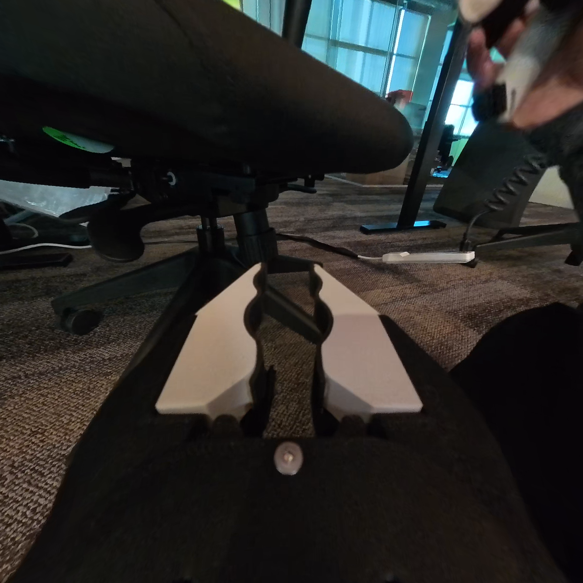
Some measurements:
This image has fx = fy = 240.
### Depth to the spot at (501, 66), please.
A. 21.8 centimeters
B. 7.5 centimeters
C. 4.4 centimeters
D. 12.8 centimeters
A.

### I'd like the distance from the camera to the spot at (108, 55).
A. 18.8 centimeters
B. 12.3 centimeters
B.

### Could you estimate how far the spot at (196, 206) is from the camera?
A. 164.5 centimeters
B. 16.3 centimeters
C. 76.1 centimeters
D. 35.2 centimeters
D.

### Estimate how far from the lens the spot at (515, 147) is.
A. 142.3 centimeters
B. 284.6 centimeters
A.

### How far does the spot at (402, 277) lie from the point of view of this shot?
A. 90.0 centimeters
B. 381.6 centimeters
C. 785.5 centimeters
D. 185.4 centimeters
A.

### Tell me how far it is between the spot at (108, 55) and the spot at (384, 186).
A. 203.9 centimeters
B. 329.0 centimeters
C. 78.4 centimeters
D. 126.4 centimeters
B.

